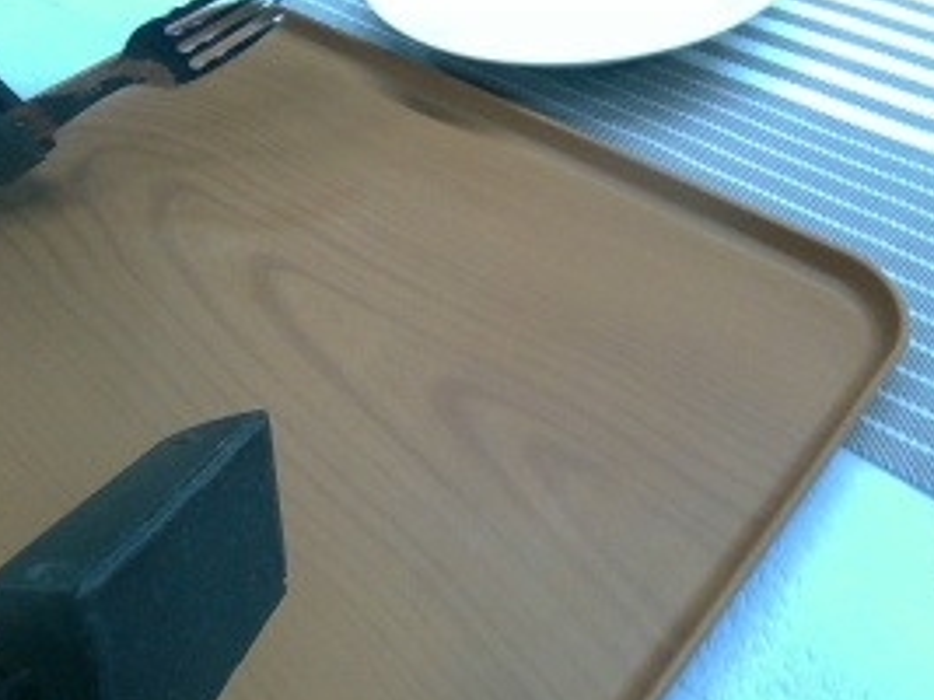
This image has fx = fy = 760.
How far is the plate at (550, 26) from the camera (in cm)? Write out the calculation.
True size ≈ 14.9 cm
Edges: (393, 24), (732, 24)
Apparent size = 732 − 393 = 339 px
Depth = focal length × true size / apparent size = 760 × 14.9 / 339 = 33.4 cm
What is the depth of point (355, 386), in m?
0.25
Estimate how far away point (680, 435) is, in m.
0.23
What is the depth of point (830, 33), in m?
0.36
